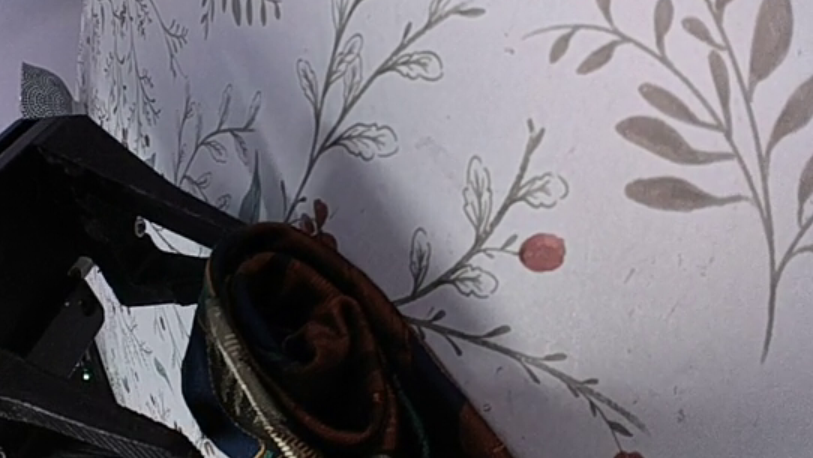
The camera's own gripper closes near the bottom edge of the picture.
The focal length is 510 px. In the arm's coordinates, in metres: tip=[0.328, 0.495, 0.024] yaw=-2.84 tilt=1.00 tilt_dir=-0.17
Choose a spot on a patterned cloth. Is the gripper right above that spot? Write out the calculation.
Patterned cloth: pixel (311, 380)
Where the gripper would land: (388, 437)
Offset right in the image ≈ 0.006 m (measured in the arm's xy plane; from this camera angle, the point appears left of the landing spot)
Offset up in the image ≈ 0.022 m
Image right, in the arm's axes = (cos(yaw), sin(yaw)) = (cos(-2.84), sin(-2.84)) = (-0.955, -0.297)
Image up, in the arm's axes = (-sin(yaw), cos(yaw)) = (0.297, -0.955)
Move = offset right * image right + offset up * image up = 0.006 * (-0.955, -0.297) + 0.022 * (0.297, -0.955) = (0.001, -0.023) m
New position = tip + move = (0.328, 0.495) + (0.001, -0.023) = (0.329, 0.472) m
Length of the move = sqrt(0.001^2 + (-0.023)^2) = 0.023 m
Lined up (within 0.02 m)? 0.023 >= 0.02, so no
